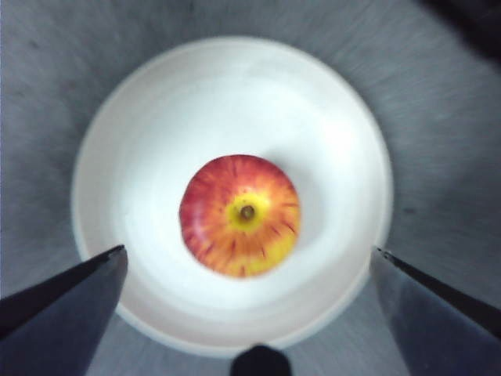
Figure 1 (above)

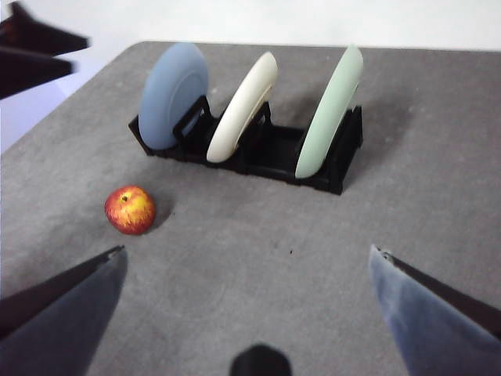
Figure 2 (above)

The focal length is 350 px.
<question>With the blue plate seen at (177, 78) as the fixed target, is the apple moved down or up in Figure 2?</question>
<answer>up</answer>
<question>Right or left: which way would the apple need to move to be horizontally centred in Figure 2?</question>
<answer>right</answer>
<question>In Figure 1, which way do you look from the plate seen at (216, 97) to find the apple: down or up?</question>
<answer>down</answer>
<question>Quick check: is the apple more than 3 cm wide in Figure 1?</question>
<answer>yes</answer>
